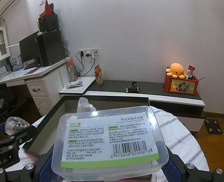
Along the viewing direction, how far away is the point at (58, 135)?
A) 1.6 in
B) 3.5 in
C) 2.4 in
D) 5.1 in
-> B
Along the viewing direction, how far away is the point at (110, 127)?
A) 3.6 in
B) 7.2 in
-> A
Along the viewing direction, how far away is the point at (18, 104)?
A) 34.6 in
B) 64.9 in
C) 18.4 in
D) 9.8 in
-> B
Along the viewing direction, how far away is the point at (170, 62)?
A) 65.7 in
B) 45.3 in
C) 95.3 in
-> B
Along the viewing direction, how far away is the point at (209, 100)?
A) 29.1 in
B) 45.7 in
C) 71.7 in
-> B
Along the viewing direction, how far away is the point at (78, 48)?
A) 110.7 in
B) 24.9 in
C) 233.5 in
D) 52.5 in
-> D
